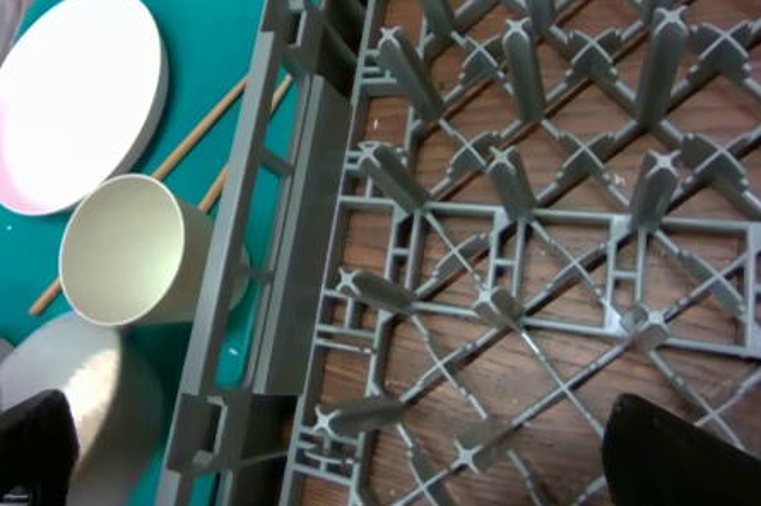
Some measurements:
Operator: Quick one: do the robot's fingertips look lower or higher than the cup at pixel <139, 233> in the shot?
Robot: The robot's fingertips are lower in the shot.
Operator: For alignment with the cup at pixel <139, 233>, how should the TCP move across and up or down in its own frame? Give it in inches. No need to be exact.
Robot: Move 4 inches left and 2 inches down.
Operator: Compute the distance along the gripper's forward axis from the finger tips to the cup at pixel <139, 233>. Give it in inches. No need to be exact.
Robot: About 7 inches along the axis.
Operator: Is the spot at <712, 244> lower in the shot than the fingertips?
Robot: No.
